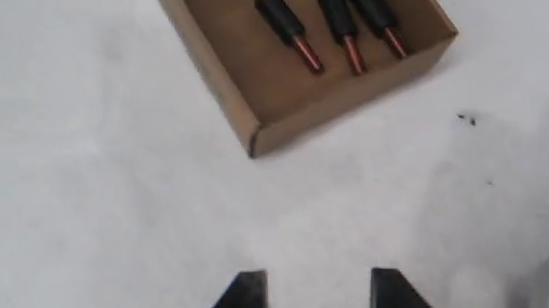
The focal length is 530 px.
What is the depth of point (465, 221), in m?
0.351
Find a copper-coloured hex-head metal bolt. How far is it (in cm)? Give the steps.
Position in the image: (270, 3)
Edges: (280, 37), (301, 22)
Span in the image = √((301 − 280)² + (37 − 22)²) = 26 px
True span ≈ 1.8 cm
Depth = focal length × true span / span in the image = 530 × 1.8 / 26 = 36.7 cm
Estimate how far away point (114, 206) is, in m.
0.322
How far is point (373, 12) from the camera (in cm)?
37.9
